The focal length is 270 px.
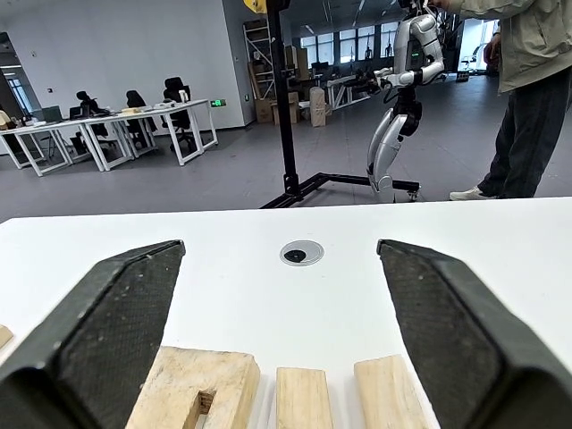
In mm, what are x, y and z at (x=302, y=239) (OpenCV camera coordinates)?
(27, 11, 393)

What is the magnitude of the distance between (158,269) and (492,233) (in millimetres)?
400

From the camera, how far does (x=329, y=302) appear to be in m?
0.284

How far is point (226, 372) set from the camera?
20.1 cm

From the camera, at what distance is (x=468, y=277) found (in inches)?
2.50

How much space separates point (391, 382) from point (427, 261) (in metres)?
0.158

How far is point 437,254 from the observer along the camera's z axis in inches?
2.95

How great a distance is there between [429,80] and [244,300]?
4.637ft

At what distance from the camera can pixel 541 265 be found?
0.287 meters

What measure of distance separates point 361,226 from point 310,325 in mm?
192

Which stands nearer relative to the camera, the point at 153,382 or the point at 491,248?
the point at 153,382

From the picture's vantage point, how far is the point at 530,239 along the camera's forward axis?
0.324m

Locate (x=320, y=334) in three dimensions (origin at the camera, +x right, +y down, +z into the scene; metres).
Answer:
(0.034, 0.096, 0.252)

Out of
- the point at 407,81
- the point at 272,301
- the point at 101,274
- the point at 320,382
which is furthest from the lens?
the point at 407,81

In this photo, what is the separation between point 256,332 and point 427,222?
283mm

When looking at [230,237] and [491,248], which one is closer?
[491,248]

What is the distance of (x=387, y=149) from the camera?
4.837 feet

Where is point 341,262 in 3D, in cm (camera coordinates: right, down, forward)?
(7.2, 3.9, 33.8)

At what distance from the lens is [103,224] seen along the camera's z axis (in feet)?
1.746

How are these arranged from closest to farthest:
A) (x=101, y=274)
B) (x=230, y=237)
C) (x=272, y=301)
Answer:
(x=101, y=274) < (x=272, y=301) < (x=230, y=237)

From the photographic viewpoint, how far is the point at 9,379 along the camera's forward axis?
4.4 centimetres

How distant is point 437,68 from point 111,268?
1.561 meters
